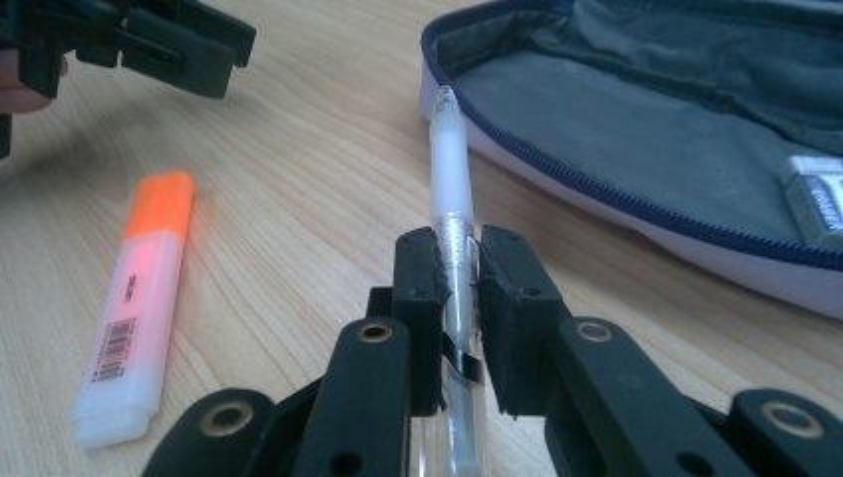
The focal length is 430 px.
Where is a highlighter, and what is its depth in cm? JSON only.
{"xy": [118, 400], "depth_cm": 13.9}
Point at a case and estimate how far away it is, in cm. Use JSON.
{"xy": [649, 104], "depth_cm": 21.6}
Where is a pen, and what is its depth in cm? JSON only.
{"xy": [452, 205], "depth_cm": 9.8}
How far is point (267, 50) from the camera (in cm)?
31.4
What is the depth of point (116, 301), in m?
0.162
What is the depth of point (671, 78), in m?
0.220
